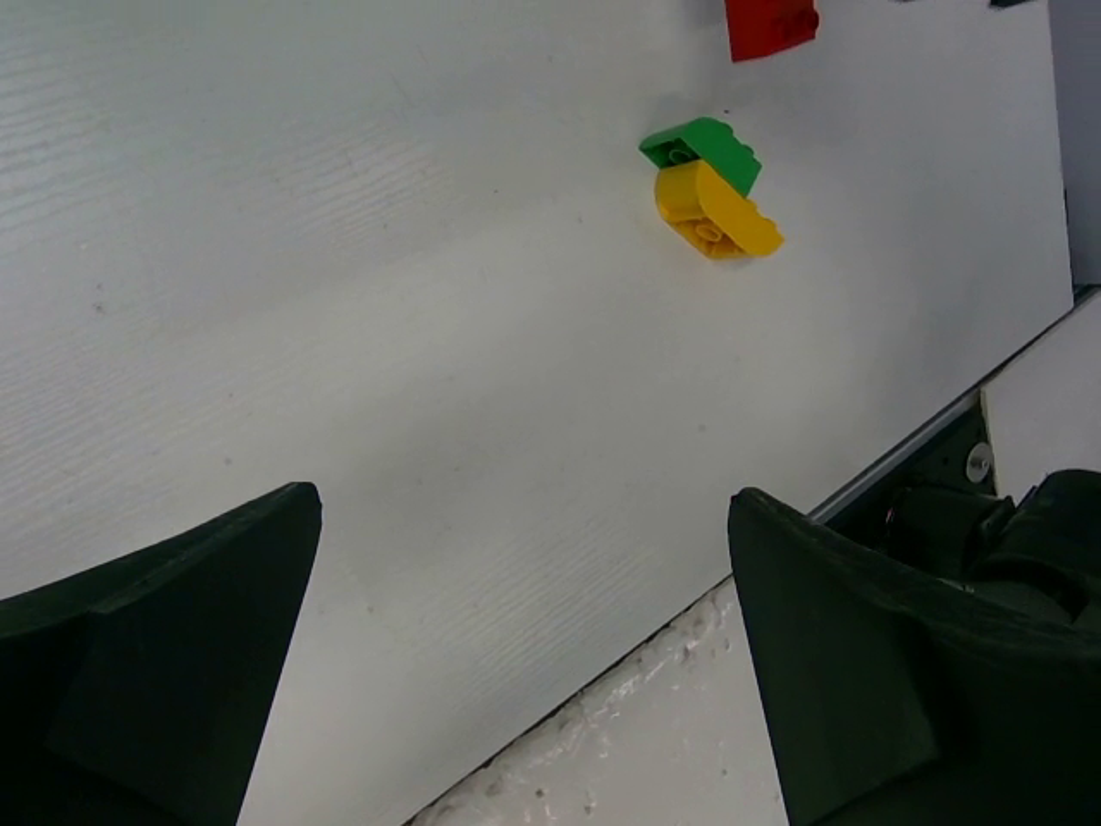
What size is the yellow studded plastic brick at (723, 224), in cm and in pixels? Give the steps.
True size ≈ 6.3 cm
Edges: (660, 170), (759, 255)
Size in the image = √((759 - 660)² + (255 - 170)²) = 130 px
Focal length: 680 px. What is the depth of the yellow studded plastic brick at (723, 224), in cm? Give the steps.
Distance = focal length · true size / size in the image = 680 · 6.3 / 130 = 33.0 cm
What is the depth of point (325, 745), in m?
0.29
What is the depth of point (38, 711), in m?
0.07
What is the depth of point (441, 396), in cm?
29.2
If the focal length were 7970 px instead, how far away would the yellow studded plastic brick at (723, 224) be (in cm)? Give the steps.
Distance = focal length · true size / size in the image = 7970 · 6.3 / 130 = 386.2 cm
